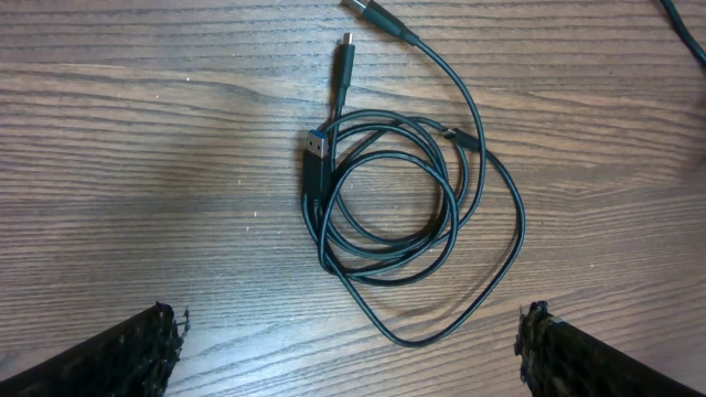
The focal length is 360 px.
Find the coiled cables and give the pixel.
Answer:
(322,222)

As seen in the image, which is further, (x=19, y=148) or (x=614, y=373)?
(x=19, y=148)

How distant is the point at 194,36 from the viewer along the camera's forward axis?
0.20m

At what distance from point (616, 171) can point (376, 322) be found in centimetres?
23.3

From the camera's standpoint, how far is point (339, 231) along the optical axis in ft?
0.80

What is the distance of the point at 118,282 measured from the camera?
0.22 metres

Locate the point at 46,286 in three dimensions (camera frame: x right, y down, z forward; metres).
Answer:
(-0.180, 0.051, 0.207)

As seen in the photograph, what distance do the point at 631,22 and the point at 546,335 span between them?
293 mm

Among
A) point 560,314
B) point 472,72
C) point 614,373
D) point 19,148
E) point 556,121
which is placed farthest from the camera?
point 560,314

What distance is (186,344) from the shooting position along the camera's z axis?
23.6 centimetres

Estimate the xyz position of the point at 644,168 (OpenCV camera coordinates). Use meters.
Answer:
(0.246, -0.026, 0.300)

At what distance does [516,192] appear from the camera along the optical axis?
0.27 m

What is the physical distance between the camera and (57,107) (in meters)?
0.19

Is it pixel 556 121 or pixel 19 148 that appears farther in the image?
pixel 556 121

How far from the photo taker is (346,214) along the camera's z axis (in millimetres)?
233

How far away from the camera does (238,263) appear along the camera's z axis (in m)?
0.23

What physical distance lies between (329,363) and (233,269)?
0.10 metres

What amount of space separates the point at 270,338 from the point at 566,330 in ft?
0.69
